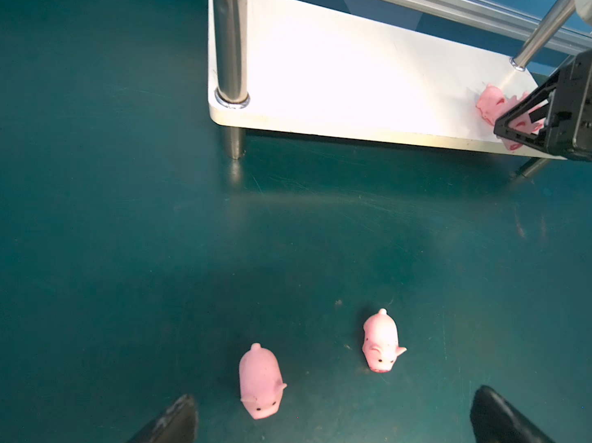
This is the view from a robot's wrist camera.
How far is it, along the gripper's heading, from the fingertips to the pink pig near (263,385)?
7.4 cm.
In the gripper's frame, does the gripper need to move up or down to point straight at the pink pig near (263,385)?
Down.
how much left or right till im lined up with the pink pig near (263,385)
Left by 4.9 cm.
